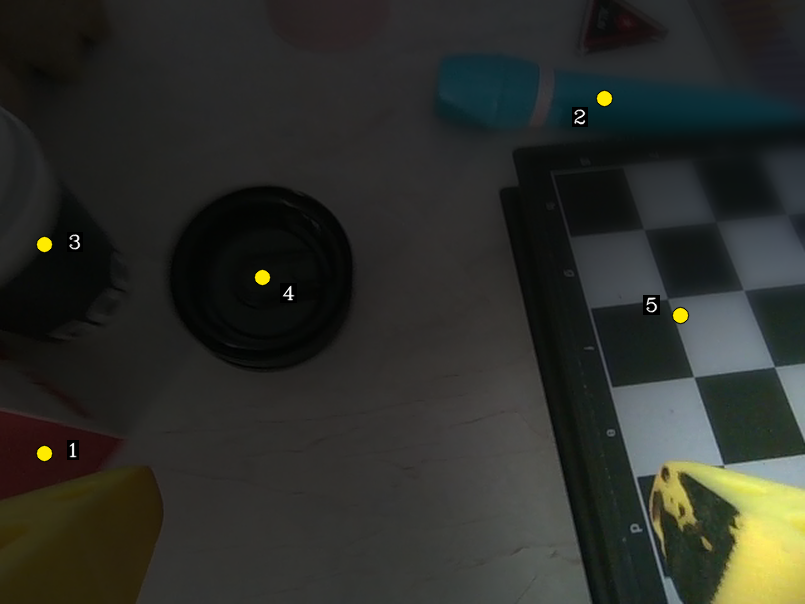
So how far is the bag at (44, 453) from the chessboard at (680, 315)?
roughly 11.7 inches
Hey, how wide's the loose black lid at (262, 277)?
Somewhere near 3.5 inches.
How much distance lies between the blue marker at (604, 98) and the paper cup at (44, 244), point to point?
About 12.1 inches, straight-line.
